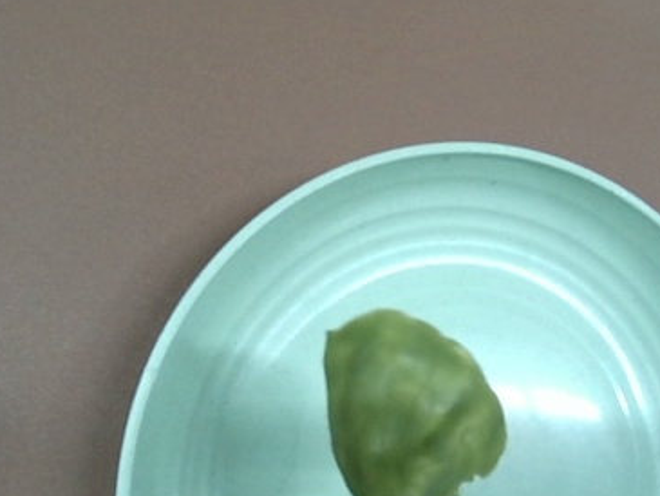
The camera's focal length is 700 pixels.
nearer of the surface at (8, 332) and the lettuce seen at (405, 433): the lettuce seen at (405, 433)
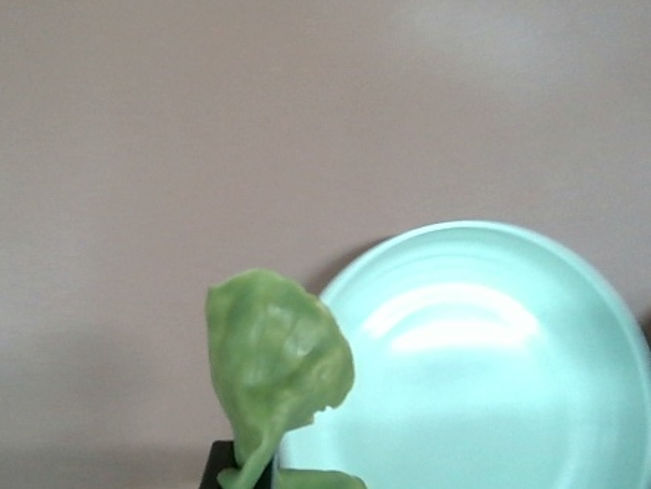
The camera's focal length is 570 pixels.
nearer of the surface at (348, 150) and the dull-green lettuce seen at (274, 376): the dull-green lettuce seen at (274, 376)
